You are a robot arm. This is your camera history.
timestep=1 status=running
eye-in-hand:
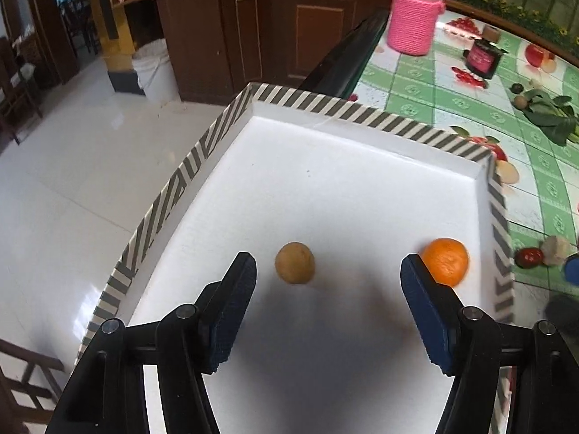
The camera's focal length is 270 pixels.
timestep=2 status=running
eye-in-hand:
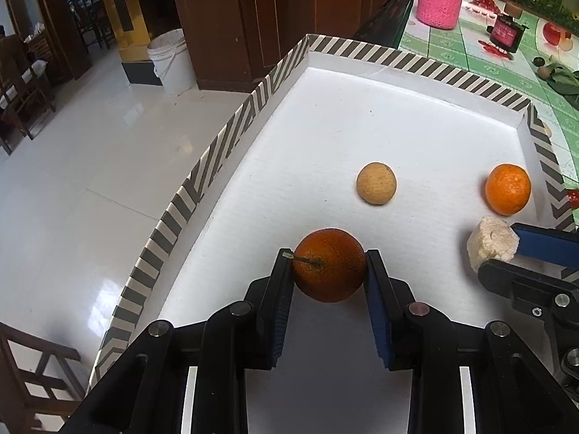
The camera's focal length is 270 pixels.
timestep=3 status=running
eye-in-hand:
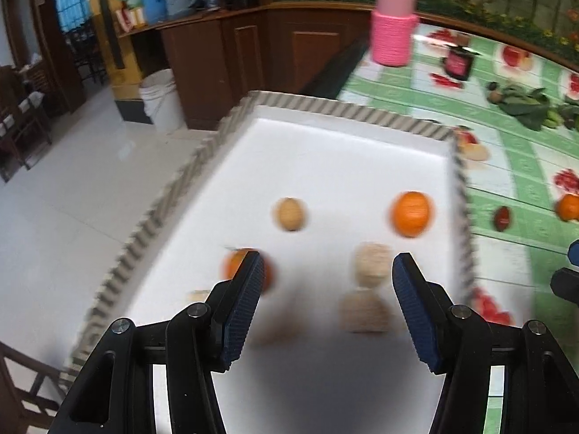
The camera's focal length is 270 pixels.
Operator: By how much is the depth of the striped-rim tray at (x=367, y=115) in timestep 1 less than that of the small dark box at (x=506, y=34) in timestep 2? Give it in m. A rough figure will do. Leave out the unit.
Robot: 0.13
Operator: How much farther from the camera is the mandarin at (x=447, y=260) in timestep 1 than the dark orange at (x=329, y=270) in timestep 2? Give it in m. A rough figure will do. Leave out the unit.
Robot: 0.05
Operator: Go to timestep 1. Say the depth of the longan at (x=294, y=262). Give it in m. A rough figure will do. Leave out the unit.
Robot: 0.15
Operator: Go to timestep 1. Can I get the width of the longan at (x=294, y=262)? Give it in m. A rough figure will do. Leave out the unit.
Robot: 0.02
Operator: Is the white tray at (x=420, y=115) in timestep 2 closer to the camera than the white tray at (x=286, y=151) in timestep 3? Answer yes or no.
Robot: yes
